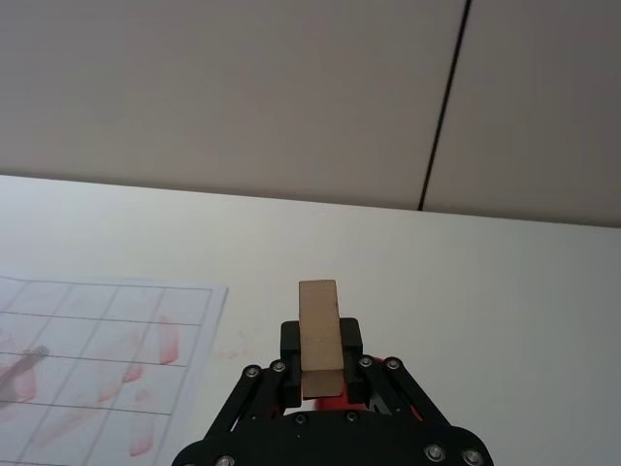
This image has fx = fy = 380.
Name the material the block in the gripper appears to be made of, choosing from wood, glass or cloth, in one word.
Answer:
Wood
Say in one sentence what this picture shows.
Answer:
A black robotic gripper holds a rectangular wooden block above a white table, with a gridded sheet of paper to the left.
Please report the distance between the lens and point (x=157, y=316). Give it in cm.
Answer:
approx. 29.8 cm
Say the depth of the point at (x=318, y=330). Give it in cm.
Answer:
approx. 16.0 cm
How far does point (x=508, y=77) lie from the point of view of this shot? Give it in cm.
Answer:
approx. 28.4 cm
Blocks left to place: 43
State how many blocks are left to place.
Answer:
43 blocks
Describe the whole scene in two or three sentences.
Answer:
A black gripper at the bottom of the view holds a light brown block over a white surface. To the left lies a white sheet with a printed grid and reddish smudges, with a blurry grey shape at its edge. Behind the surface is a plain pale wall or panel with a dark slanted line on the right.
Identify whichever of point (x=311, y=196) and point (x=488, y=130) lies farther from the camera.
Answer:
point (x=311, y=196)
